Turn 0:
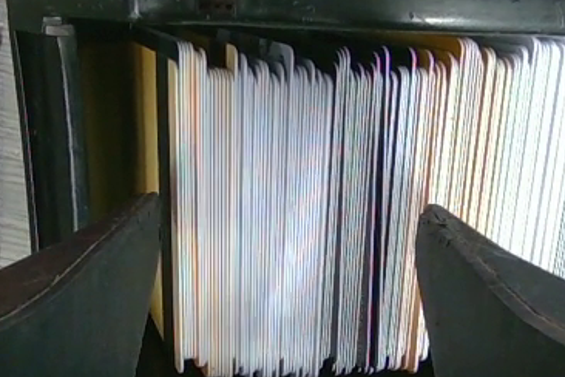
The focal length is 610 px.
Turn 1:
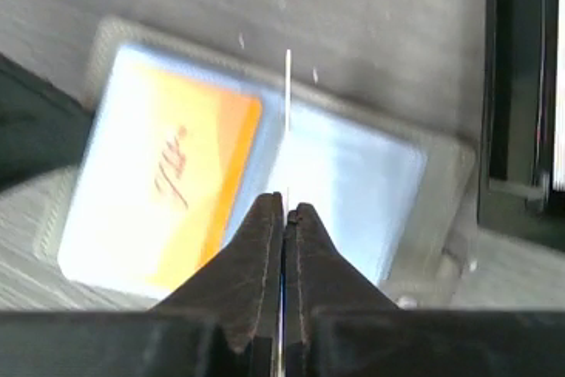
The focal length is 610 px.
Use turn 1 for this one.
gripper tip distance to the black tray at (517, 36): 8.9 centimeters
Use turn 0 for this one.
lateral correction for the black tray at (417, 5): Right
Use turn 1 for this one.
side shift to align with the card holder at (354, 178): 2.3 centimeters to the right
